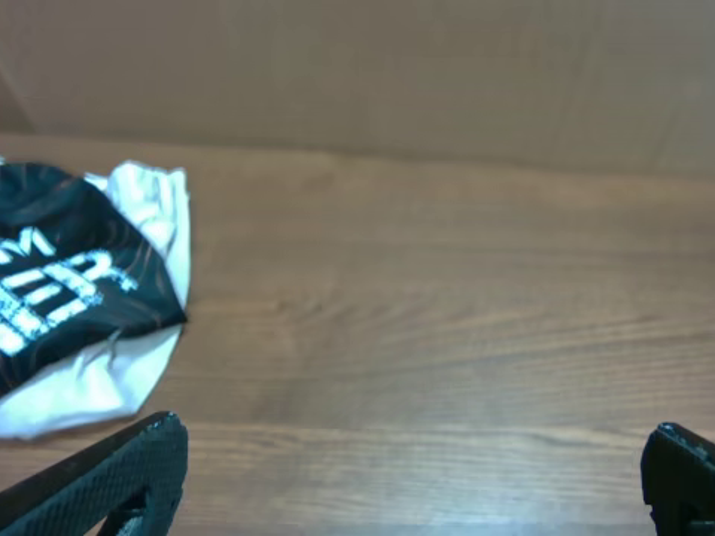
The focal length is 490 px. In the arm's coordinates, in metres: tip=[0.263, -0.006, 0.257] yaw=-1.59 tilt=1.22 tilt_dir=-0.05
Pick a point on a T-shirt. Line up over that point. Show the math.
T-shirt: at (54, 276)
Going straight down, the gripper lands: below the image
Offset right in the image ≈ -0.246 m
Offset up in the image ≈ 0.191 m
Image right, in the arm's axes = (cos(yaw), sin(yaw)) = (cos(-1.59), sin(-1.59)) = (-0.019, -1.000)
Image up, in the arm's axes = (-sin(yaw), cos(yaw)) = (1.000, -0.019)
Move = offset right · image right + offset up · image up = -0.246 · (-0.019, -1.000) + 0.191 · (1.000, -0.019) = (0.196, 0.242) m
New position = tip + move = (0.263, -0.006) + (0.196, 0.242) = (0.459, 0.236) m
Length of the move = √(0.196² + 0.242²) = 0.311 m
Already lined up (within 0.02 m)? 0.311 ≥ 0.02, so no
